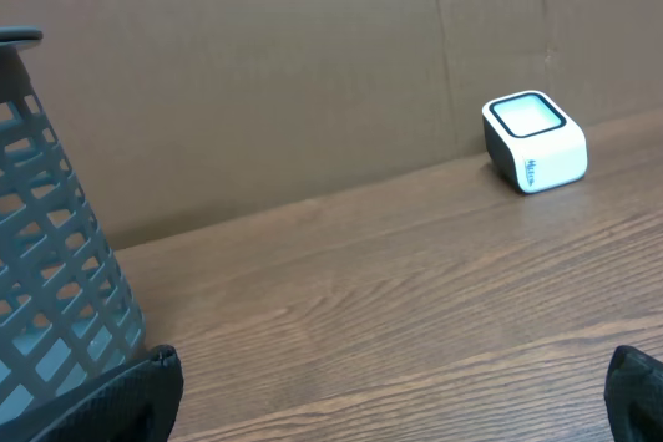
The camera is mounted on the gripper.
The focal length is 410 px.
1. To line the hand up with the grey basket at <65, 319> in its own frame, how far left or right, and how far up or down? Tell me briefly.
Shift 20.6 cm to the left and 9.5 cm down.
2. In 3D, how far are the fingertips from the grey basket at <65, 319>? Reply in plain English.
Straight-line range from the fingertips to the grey basket at <65, 319>: 26.3 cm.
